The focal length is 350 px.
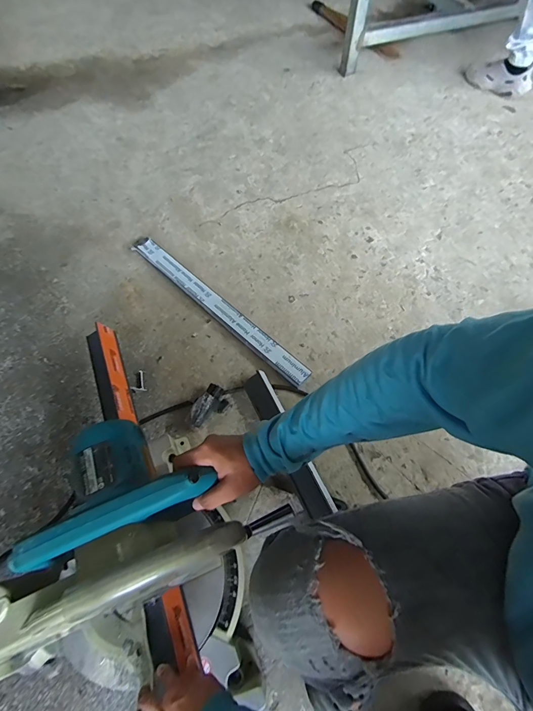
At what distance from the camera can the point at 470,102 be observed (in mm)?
1457

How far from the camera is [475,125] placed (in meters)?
1.38

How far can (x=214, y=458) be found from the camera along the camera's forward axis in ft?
1.40

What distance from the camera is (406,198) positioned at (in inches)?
46.43

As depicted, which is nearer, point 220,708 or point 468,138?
point 220,708

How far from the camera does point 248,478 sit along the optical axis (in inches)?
16.91

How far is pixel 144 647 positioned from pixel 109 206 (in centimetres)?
115.5

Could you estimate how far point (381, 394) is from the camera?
13.51 inches

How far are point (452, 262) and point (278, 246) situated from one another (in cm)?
51.9

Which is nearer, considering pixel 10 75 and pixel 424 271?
pixel 424 271

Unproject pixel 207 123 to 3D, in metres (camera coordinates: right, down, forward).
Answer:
(-0.232, -0.914, 1.390)

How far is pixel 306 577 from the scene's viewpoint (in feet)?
0.96

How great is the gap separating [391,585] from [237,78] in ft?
6.26

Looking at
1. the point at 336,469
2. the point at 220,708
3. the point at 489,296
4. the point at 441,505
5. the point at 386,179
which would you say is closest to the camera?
the point at 441,505

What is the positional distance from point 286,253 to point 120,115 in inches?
39.29

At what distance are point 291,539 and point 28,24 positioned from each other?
2616 millimetres

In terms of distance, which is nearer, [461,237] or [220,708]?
[220,708]

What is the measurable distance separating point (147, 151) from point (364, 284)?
0.96m

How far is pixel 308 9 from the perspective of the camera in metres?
1.88

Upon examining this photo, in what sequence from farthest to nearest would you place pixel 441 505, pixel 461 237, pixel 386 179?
1. pixel 386 179
2. pixel 461 237
3. pixel 441 505

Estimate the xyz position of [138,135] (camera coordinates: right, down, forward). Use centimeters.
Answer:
(-49.5, -84.8, 136.0)

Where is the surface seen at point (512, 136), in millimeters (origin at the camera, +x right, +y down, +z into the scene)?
(936, -834, 1341)

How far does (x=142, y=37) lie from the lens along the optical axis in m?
1.77
